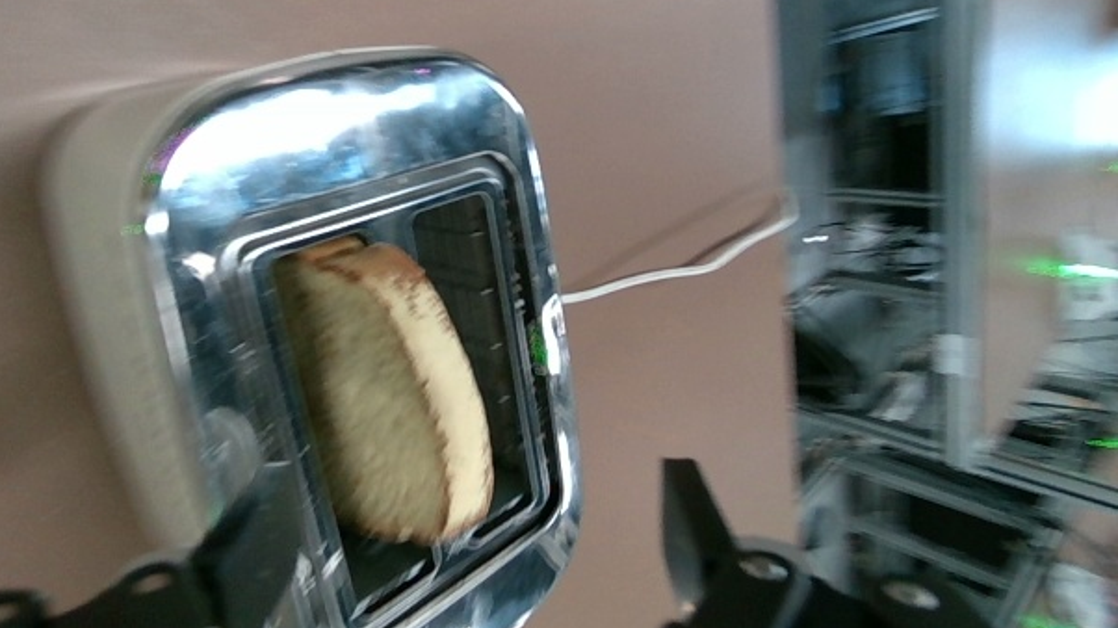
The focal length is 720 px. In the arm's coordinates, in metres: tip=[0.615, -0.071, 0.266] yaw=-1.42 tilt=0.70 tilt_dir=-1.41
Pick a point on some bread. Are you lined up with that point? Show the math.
Bread: at (398, 417)
Spot straight below the gripper: (306, 380)
Error right in the picture ≈ 0.016 m
Error up in the picture ≈ -0.007 m
Picture right, in the arm's axes = (cos(yaw), sin(yaw)) = (cos(-1.42), sin(-1.42)) = (0.150, -0.989)
Picture up, in the arm's axes = (-sin(yaw), cos(yaw)) = (0.989, 0.150)
Move = error right × picture right + error up × picture up = 0.016 × (0.150, -0.989) + (-0.007) × (0.989, 0.150) = (-0.005, -0.017) m
New position = tip + move = (0.615, -0.071) + (-0.005, -0.017) = (0.610, -0.088) m
Distance to move = √((-0.005)² + (-0.017)²) = 0.018 m
Lined up (within 0.02 m)? 0.018 < 0.02, so yes
